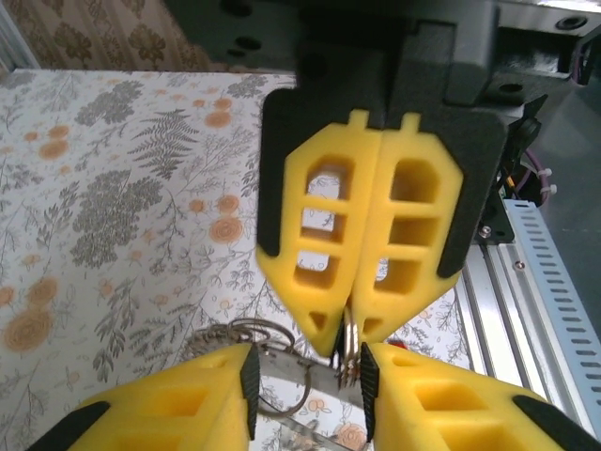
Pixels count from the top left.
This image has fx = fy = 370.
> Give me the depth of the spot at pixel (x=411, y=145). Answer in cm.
8.0cm from the camera.
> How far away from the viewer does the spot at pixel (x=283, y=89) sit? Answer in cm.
The camera is 7.8cm from the spot at pixel (x=283, y=89).
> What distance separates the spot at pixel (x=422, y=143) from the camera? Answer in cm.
The spot at pixel (x=422, y=143) sits about 8.0cm away.
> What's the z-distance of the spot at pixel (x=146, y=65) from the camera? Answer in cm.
I'd estimate 70.7cm.
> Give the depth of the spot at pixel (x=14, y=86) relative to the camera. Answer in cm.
The depth is 62.4cm.
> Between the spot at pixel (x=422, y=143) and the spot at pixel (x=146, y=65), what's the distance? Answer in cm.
approx 76.8cm
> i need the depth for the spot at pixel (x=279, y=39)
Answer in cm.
About 8.7cm from the camera.
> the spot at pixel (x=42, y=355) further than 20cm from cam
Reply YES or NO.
YES.
